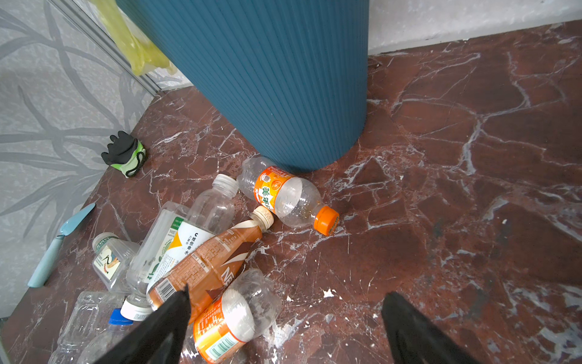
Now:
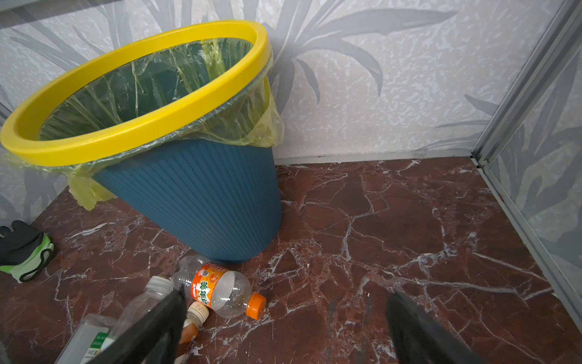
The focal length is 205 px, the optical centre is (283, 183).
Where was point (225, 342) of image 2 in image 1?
[292, 247]
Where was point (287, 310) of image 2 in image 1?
[369, 226]
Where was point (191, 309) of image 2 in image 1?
[256, 212]
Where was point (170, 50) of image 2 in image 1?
out of view
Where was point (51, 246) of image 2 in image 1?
[143, 150]
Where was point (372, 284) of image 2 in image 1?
[513, 208]
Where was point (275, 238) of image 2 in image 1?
[355, 144]
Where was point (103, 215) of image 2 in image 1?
[178, 125]
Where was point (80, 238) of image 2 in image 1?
[163, 145]
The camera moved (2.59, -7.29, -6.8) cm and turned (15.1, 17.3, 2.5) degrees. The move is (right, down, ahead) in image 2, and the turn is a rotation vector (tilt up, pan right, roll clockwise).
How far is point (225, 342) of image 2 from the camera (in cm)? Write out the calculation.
Match in image 1: (292, 247)
Lens distortion: small, but non-square pixels can throw off triangulation
Depth by eye ≈ 31.4 cm
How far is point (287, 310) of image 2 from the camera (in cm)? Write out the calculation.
Match in image 1: (369, 226)
Lens distortion: small, but non-square pixels can throw off triangulation
Depth by eye ≈ 32.5 cm
